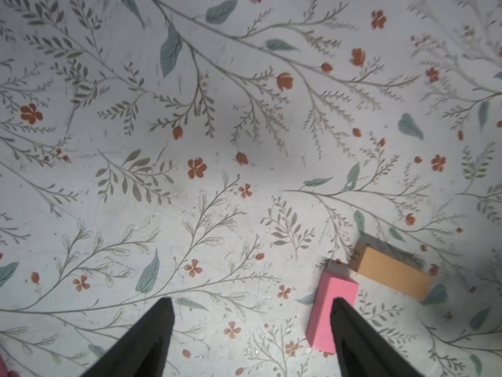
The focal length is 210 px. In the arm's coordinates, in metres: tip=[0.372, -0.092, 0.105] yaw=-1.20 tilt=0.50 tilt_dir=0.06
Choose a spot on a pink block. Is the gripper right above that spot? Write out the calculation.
Pink block: at (335, 286)
Spot straight below the gripper: (233, 251)
Offset right in the image ≈ 0.086 m
Offset up in the image ≈ -0.028 m
Image right, in the arm's axes = (cos(yaw), sin(yaw)) = (cos(-1.20), sin(-1.20)) = (0.362, -0.932)
Image up, in the arm's axes = (-sin(yaw), cos(yaw)) = (0.932, 0.362)
Move = offset right · image right + offset up · image up = 0.086 · (0.362, -0.932) + (-0.028) · (0.932, 0.362) = (0.005, -0.090) m
Target = tip + move = (0.372, -0.092) + (0.005, -0.090) = (0.377, -0.182) m
Distance to move = √(0.005² + (-0.090)²) = 0.090 m
Lined up (within 0.02 m)? 0.090 ≥ 0.02, so no
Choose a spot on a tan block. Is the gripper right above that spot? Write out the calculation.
Tan block: at (371, 263)
Spot straight below the gripper: (233, 251)
Offset right in the image ≈ 0.120 m
Offset up in the image ≈ -0.012 m
Image right, in the arm's axes = (cos(yaw), sin(yaw)) = (cos(-1.20), sin(-1.20)) = (0.362, -0.932)
Image up, in the arm's axes = (-sin(yaw), cos(yaw)) = (0.932, 0.362)
Move = offset right · image right + offset up · image up = 0.120 · (0.362, -0.932) + (-0.012) · (0.932, 0.362) = (0.032, -0.116) m
Target = tip + move = (0.372, -0.092) + (0.032, -0.116) = (0.404, -0.208) m
Distance to move = √(0.032² + (-0.116)²) = 0.120 m
Lined up (within 0.02 m)? 0.120 ≥ 0.02, so no
